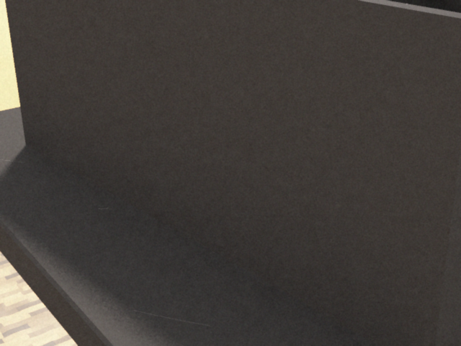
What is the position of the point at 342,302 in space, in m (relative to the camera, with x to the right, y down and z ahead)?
(0.058, 0.067, 0.377)

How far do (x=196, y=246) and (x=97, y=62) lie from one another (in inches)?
5.61

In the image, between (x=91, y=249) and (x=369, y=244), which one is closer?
(x=369, y=244)

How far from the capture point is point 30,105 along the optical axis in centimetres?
58.5

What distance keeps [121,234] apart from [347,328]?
0.17 m

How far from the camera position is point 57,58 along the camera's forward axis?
52.8cm

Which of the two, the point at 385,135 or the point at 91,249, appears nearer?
the point at 385,135

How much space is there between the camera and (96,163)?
53.1 centimetres

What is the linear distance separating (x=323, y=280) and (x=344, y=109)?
0.320 ft

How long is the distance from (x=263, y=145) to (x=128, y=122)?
12.9 centimetres

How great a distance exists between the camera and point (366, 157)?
1.100 ft

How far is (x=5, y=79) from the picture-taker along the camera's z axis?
1.91m

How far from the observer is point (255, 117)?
0.39 m

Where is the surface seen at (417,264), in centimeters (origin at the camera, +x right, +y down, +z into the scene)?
(8.6, 4.2, 33.1)

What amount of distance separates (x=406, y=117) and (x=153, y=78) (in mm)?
185

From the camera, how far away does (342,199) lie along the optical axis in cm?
35.5

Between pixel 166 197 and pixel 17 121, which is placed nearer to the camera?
pixel 166 197

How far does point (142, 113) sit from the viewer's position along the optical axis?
18.32 inches

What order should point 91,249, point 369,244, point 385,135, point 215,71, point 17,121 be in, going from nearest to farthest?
point 385,135 → point 369,244 → point 215,71 → point 91,249 → point 17,121

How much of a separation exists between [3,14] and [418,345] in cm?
171.8

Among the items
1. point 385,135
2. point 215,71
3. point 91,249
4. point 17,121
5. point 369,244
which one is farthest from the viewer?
point 17,121

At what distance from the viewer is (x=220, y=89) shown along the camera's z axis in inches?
15.72

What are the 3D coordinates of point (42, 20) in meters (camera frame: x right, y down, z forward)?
(-0.138, -0.111, 0.528)
